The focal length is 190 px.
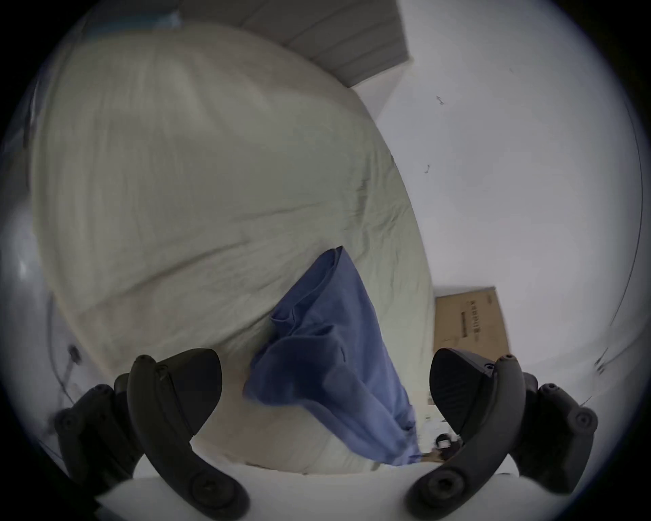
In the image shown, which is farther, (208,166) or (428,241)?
(428,241)

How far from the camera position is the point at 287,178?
0.622ft

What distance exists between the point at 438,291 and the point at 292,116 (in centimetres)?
145.2

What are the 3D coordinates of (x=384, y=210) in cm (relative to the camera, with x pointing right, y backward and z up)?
(15.2, -47.1, 13.0)

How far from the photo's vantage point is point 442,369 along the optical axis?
0.228ft

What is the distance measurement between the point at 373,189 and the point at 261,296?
0.394m

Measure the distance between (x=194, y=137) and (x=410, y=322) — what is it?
1.976 ft

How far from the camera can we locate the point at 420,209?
1028 millimetres

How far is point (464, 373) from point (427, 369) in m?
0.912

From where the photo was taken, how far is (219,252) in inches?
4.58

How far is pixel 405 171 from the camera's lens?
3.104 ft

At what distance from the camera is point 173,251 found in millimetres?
90

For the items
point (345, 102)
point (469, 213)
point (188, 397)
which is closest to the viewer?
point (188, 397)

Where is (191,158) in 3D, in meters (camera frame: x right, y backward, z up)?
(-0.098, -0.106, 0.075)

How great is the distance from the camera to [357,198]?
0.335 metres

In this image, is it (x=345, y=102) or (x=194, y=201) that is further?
(x=345, y=102)

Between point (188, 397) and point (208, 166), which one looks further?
point (208, 166)

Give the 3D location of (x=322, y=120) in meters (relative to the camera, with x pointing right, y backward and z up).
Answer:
(-0.006, -0.301, 0.264)

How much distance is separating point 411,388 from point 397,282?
1.143ft

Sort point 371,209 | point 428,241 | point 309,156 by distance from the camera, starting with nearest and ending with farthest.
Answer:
1. point 309,156
2. point 371,209
3. point 428,241

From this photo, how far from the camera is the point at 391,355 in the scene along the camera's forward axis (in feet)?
1.122

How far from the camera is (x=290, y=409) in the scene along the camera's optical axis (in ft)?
0.409
